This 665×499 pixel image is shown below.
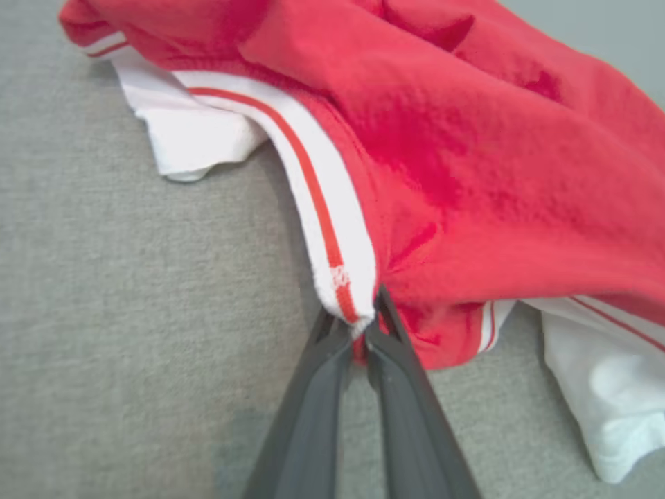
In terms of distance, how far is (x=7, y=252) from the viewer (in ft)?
0.386

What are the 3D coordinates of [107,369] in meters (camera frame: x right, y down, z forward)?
(-0.067, 0.036, 0.108)

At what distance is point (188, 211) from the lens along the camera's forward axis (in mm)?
135

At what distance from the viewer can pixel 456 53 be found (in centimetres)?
14.2

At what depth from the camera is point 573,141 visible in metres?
0.104

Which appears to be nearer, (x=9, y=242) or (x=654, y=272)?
(x=654, y=272)

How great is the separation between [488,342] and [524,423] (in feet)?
0.110

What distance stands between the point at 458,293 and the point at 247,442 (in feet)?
0.257

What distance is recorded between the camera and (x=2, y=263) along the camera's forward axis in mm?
116

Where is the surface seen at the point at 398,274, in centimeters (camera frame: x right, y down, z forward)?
(2.2, 0.8, 11.0)

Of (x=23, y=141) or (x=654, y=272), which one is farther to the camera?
(x=23, y=141)

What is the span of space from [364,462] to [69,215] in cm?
13.2

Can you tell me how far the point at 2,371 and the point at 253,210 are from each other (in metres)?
0.090

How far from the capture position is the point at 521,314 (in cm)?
14.4

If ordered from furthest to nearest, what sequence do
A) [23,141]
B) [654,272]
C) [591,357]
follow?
1. [23,141]
2. [591,357]
3. [654,272]

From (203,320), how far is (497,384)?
111mm

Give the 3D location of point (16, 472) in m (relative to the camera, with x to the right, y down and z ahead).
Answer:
(-0.084, 0.059, 0.094)

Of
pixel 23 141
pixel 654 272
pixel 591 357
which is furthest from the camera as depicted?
pixel 23 141

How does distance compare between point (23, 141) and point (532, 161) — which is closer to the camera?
point (532, 161)

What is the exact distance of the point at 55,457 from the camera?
9.7cm

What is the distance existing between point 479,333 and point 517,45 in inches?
4.98

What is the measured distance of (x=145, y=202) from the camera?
13.4 cm

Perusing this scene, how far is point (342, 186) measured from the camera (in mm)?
101
